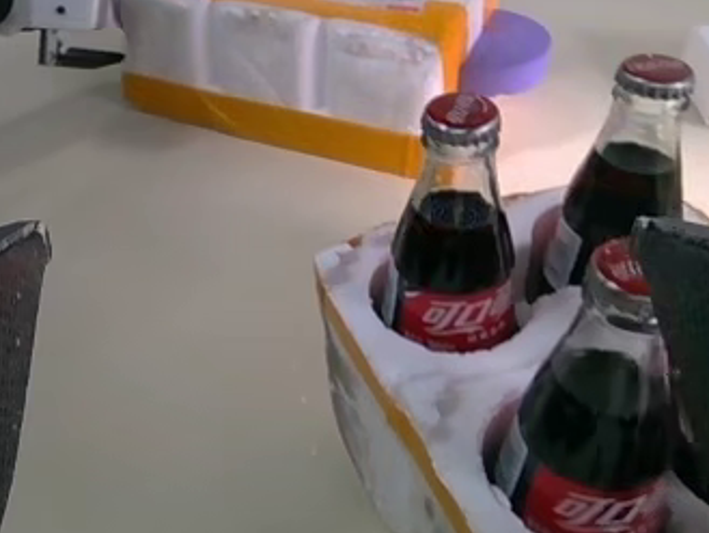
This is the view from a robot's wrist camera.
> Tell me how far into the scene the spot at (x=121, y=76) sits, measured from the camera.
62.4 cm
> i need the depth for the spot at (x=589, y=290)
25.0 cm
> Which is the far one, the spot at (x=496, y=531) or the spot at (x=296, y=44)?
the spot at (x=296, y=44)
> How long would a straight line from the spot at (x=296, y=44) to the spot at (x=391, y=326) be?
26.5 cm
